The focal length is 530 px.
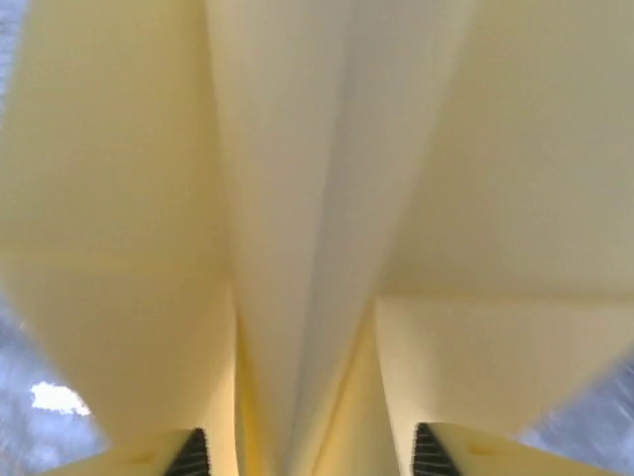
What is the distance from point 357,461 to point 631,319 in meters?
0.065

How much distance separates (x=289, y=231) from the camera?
0.339 feet

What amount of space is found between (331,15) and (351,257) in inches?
1.76

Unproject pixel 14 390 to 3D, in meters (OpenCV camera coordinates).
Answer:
(-0.069, 0.034, 0.115)

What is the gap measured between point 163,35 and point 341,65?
0.032 meters

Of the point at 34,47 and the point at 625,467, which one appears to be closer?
the point at 34,47

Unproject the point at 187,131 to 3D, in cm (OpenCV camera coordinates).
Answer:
(-2.4, -2.0, 9.8)

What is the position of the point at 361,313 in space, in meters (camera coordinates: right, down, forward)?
(0.009, 0.016, 0.108)

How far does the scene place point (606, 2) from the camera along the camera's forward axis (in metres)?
0.091

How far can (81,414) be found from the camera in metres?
0.117

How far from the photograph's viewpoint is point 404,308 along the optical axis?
107 millimetres

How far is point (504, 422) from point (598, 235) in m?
0.044

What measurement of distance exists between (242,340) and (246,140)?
42mm

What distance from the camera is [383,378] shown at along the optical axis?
11.1 centimetres

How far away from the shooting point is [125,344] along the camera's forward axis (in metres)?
0.104

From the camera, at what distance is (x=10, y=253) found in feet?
0.335

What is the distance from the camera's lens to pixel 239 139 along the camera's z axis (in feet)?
0.324

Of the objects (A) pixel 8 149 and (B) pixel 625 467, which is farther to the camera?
(B) pixel 625 467

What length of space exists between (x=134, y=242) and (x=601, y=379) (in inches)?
4.00

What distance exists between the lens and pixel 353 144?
99 millimetres
